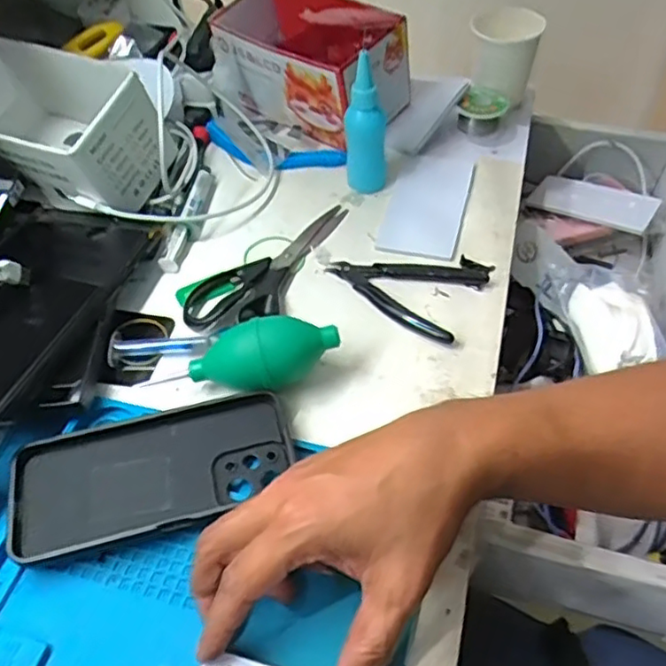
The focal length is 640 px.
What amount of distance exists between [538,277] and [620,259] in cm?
12.8

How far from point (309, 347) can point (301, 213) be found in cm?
18.5

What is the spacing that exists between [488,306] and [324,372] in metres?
0.138

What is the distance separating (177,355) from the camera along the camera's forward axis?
0.476m

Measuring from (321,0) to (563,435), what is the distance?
1.693ft

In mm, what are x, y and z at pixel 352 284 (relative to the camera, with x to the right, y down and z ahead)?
(16, -39, 508)

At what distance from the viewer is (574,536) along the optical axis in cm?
47.4

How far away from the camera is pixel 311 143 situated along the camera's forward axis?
657 millimetres

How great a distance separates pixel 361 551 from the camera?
30.5 cm

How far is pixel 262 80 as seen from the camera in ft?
2.108

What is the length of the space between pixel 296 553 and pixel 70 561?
0.157 meters

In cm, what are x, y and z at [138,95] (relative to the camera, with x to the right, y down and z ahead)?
(-16.2, -19.9, 53.2)

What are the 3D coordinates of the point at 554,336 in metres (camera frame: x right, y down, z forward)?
(0.189, 0.003, 0.542)

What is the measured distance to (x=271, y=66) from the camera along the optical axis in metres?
0.616

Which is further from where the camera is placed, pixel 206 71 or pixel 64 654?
pixel 206 71

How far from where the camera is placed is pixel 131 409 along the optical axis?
17.39 inches

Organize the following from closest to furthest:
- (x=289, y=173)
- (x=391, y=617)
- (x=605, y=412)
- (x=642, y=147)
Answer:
(x=391, y=617)
(x=605, y=412)
(x=289, y=173)
(x=642, y=147)

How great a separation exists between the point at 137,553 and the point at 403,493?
0.577 ft

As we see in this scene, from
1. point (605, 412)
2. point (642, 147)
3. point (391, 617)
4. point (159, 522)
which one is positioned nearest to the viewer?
point (391, 617)

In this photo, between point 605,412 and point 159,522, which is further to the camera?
point 159,522

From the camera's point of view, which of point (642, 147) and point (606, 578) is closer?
point (606, 578)

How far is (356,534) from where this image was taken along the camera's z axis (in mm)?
300

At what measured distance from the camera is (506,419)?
13.03 inches
